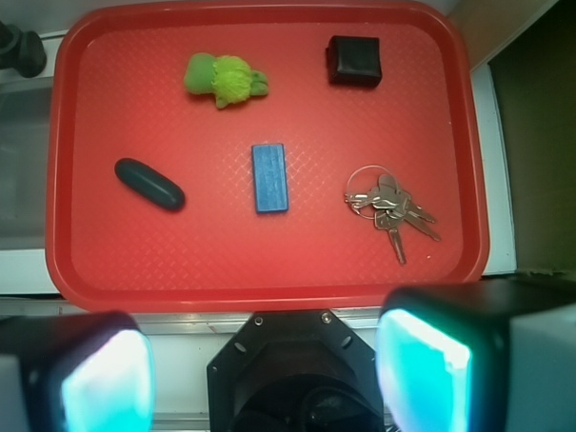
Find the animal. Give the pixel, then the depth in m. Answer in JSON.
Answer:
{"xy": [224, 77], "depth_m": 0.278}

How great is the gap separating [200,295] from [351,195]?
0.547 ft

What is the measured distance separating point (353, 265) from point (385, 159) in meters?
0.107

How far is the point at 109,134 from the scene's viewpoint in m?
0.293

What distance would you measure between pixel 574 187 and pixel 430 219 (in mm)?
120

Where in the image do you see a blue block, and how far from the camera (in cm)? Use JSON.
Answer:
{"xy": [270, 176], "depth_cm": 28.7}

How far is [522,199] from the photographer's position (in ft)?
1.021

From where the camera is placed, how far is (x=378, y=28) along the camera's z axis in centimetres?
32.1

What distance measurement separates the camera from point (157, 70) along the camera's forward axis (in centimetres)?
30.3

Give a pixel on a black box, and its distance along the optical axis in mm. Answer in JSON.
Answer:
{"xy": [354, 61], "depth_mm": 295}

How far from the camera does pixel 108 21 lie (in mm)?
297

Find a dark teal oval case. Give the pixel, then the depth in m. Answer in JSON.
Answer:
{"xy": [150, 185], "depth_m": 0.272}

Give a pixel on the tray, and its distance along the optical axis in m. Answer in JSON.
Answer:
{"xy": [84, 265], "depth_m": 0.277}

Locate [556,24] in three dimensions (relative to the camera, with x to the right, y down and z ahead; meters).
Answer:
(0.228, -0.162, 0.243)

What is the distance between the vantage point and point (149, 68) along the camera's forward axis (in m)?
0.302

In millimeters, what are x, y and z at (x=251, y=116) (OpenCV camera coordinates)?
(-35, -96, 303)

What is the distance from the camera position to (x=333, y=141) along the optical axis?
30.6 centimetres

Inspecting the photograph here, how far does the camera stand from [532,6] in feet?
0.739

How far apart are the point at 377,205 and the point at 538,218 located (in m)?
0.155
